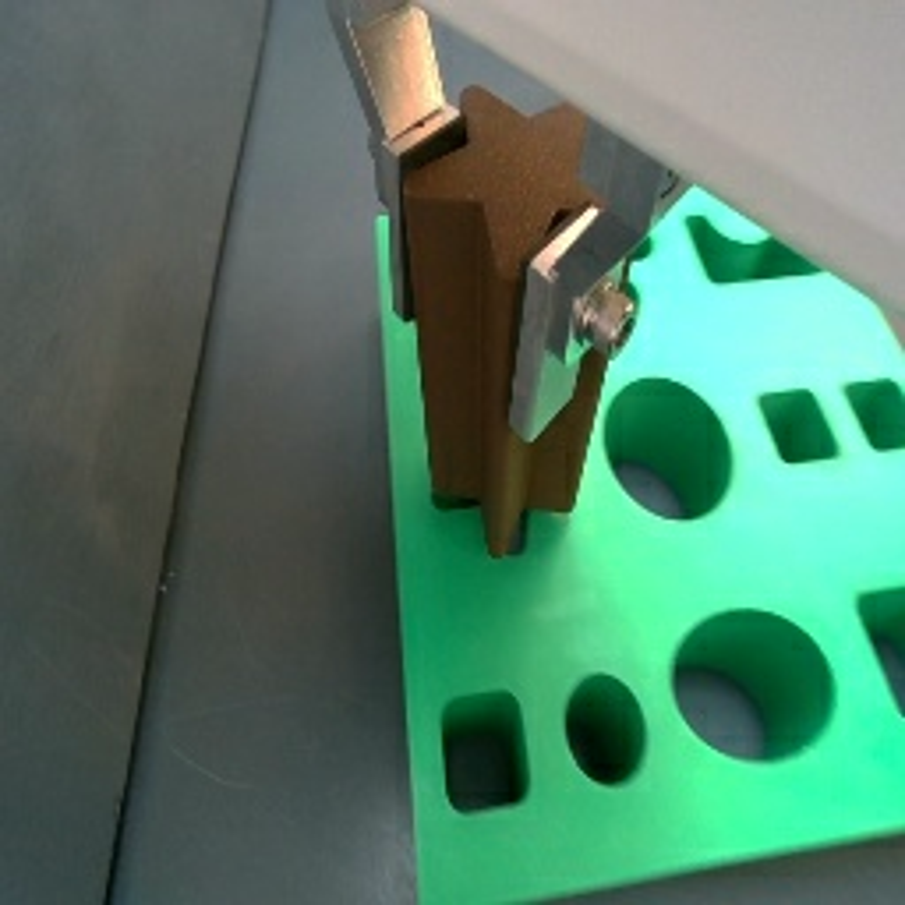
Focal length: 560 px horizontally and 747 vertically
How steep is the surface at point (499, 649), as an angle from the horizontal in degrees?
1 deg
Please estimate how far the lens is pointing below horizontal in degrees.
57 deg
